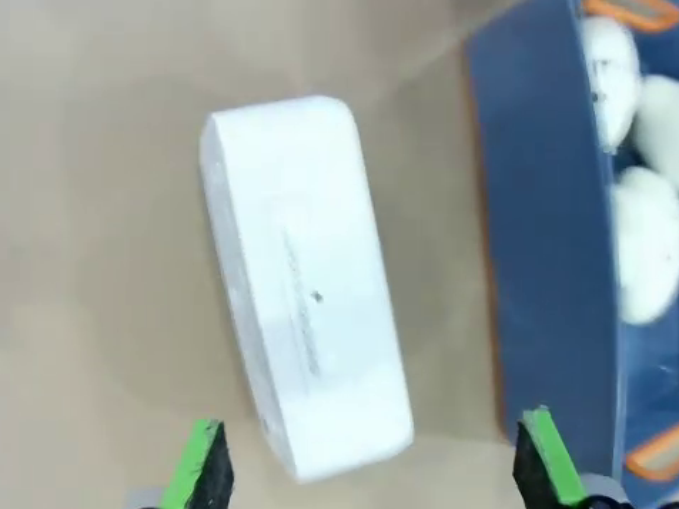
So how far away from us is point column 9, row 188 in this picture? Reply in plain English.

The photo places point column 9, row 188 at a depth of 19.2 cm.

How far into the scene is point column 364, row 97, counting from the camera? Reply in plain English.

In camera coordinates, point column 364, row 97 has a depth of 25.5 cm.

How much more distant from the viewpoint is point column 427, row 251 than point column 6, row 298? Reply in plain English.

The depth gap between point column 6, row 298 and the farther point column 427, row 251 is 7.5 cm.

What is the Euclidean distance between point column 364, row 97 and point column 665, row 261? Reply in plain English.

As the crow flies, point column 364, row 97 to point column 665, row 261 is 20.1 cm.

